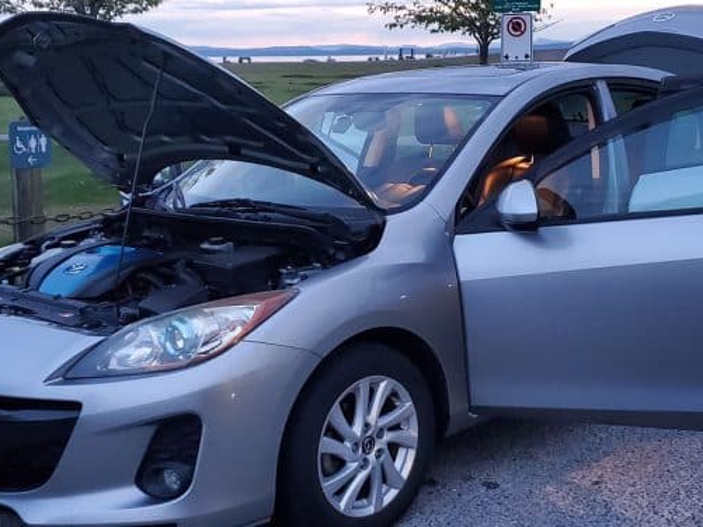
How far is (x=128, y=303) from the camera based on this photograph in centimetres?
348

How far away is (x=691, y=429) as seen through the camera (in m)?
3.61

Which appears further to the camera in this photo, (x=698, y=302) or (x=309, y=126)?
(x=309, y=126)

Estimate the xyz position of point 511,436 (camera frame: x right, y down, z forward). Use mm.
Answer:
(729, 790, 4433)

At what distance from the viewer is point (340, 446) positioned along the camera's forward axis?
10.8 feet

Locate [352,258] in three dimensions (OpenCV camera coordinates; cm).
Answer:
(1, -2, 346)

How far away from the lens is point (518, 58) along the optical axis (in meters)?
10.0

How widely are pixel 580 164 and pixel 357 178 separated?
0.87m

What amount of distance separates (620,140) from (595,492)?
139 centimetres

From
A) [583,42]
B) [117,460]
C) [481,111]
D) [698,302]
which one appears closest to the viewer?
[117,460]

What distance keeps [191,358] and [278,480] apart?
51 cm

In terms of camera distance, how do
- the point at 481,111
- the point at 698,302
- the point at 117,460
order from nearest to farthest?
the point at 117,460 < the point at 698,302 < the point at 481,111

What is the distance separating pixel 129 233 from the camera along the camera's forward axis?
4158mm

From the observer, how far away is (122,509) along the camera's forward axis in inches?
115

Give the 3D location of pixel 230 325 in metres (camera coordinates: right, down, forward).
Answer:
(-0.38, 0.20, 3.08)

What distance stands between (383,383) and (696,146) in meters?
1.55

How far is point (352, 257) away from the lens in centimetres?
346

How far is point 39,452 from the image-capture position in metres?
3.00

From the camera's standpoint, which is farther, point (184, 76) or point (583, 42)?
point (583, 42)

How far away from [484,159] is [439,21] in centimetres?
1150

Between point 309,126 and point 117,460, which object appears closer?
point 117,460

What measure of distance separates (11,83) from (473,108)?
6.28ft

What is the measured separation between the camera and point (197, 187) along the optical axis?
450 centimetres
